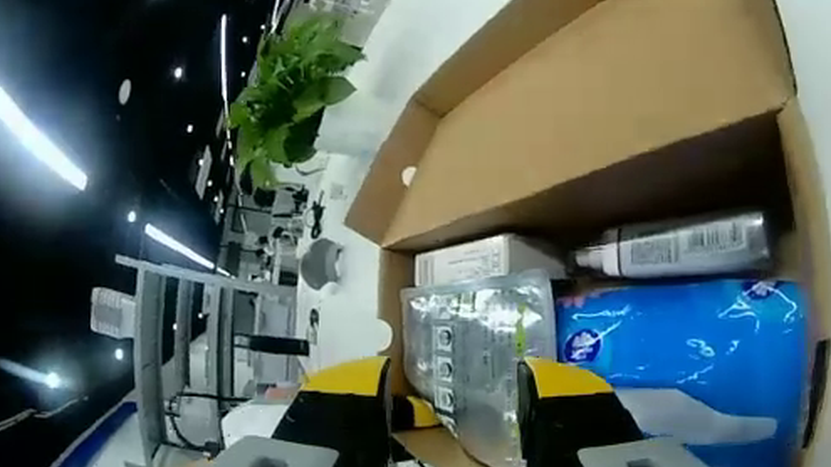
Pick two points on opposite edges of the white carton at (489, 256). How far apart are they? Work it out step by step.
Actual size ≈ 2.4 cm
Edges: (488, 236), (491, 277)
Apparent size = √((491 − 488)² + (277 − 236)²) = 41 px
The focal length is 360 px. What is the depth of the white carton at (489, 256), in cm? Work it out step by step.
Depth = focal length × actual size / apparent size = 360 × 2.4 / 41 = 21.1 cm
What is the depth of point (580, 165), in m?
0.133
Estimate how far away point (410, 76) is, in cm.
62.8
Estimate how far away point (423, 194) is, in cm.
28.1
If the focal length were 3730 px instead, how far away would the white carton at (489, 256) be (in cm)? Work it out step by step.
Depth = focal length × actual size / apparent size = 3730 × 2.4 / 41 = 218.3 cm
